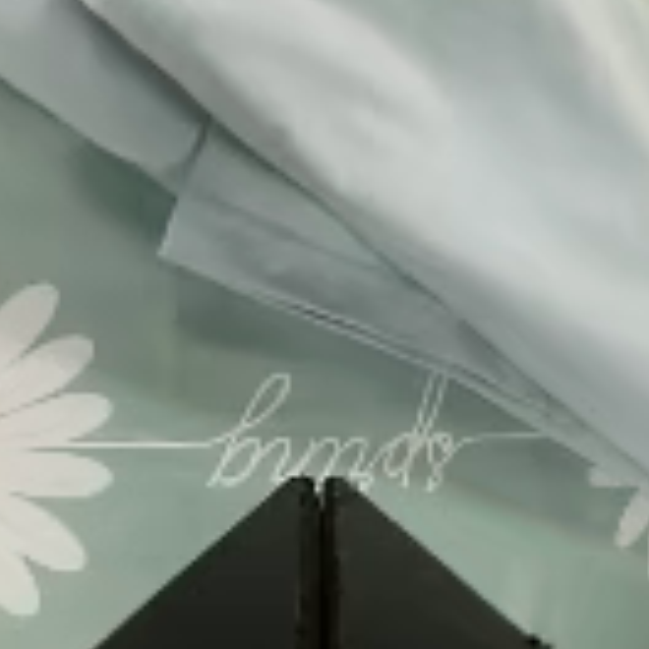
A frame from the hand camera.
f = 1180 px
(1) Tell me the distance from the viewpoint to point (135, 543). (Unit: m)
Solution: 0.361m
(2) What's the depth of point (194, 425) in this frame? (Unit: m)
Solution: 0.375m
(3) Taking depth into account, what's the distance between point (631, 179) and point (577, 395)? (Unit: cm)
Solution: 9.3cm
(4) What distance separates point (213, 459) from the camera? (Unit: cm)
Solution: 37.8cm
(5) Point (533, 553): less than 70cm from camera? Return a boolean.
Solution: true
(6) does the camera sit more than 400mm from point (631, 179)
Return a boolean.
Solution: true
